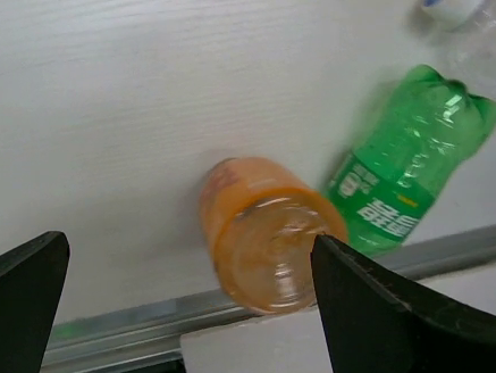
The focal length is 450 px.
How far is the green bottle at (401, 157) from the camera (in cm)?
26.5
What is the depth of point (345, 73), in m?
0.296
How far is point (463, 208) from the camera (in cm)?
34.0
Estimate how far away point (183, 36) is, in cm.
27.5
